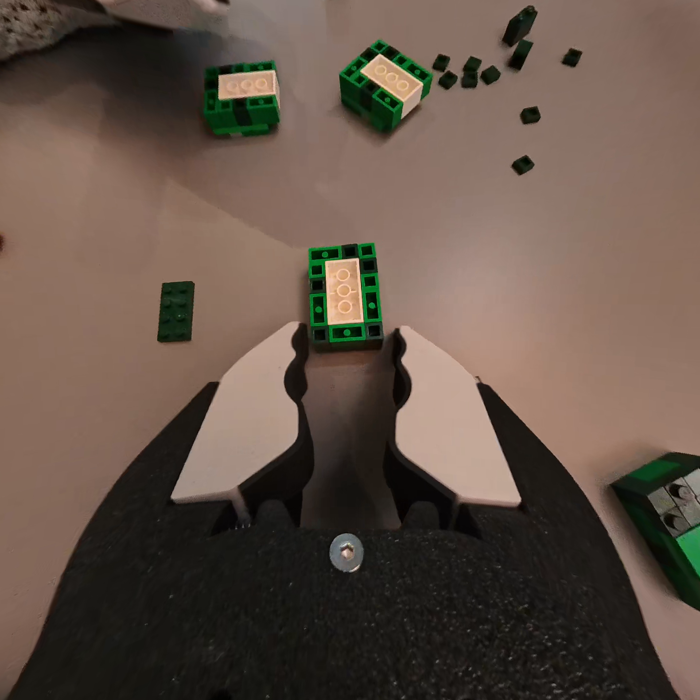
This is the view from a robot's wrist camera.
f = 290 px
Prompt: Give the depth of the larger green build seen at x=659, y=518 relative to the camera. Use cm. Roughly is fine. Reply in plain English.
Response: From where the picture was taken, the larger green build seen at x=659, y=518 is about 11 cm away.

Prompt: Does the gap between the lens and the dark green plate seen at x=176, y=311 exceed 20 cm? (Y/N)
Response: N

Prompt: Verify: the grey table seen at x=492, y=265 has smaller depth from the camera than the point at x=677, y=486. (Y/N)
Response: N

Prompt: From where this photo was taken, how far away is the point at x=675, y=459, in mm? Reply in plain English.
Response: Measured from the camera, the point at x=675, y=459 is 123 mm away.

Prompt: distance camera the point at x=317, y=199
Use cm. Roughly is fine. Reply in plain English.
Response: From the viewpoint of this photo, the point at x=317, y=199 is 17 cm away.

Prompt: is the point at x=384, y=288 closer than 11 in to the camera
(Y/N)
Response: Y

